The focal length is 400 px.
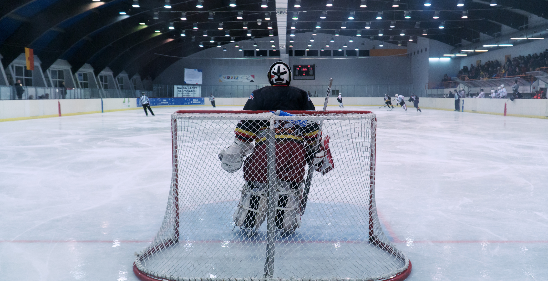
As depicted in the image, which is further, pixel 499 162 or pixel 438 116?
pixel 438 116

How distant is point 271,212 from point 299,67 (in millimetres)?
29689

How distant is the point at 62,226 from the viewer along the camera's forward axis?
3.36 m

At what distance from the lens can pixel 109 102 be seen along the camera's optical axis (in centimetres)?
2600

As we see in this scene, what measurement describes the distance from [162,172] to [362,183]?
3141mm

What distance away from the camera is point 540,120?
1609 cm

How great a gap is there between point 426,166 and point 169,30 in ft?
86.6

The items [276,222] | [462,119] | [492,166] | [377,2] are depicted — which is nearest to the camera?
[276,222]

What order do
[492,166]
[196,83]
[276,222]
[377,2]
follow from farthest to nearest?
[196,83] > [377,2] > [492,166] > [276,222]

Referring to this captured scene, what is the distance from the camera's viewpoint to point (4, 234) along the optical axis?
10.3ft

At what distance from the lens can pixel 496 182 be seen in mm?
5023

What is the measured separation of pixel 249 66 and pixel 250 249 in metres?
38.0

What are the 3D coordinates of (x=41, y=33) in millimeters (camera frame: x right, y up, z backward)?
(-11438, 5248, -19828)

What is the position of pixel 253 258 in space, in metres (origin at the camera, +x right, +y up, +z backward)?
(-0.13, -0.79, -2.70)

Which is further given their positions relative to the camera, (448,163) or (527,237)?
(448,163)

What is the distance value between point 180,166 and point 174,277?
961 mm

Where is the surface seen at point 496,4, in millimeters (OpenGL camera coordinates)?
(10527, 6434, -19109)

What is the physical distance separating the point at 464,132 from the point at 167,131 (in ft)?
27.8

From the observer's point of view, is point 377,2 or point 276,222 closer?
point 276,222

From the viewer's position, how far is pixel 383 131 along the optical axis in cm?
1180

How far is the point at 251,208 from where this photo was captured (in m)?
2.96

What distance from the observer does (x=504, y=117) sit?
18.4 meters

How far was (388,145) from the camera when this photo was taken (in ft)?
28.1
